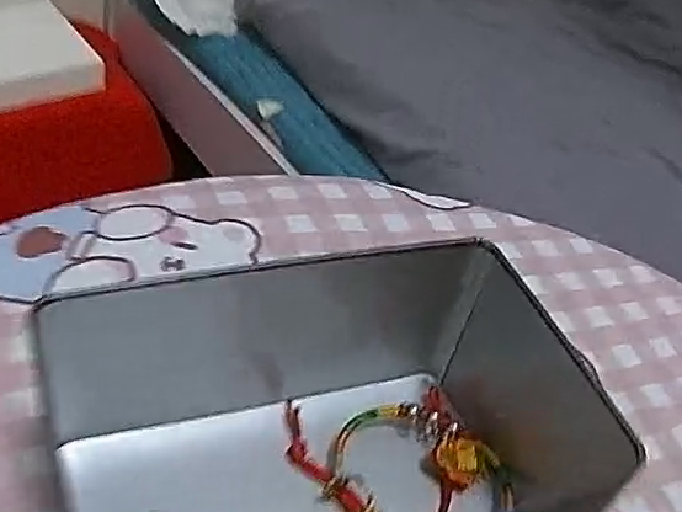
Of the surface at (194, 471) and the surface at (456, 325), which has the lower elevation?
The surface at (194, 471).
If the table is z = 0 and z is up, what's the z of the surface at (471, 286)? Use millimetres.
50 mm.
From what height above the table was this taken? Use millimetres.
204 mm.
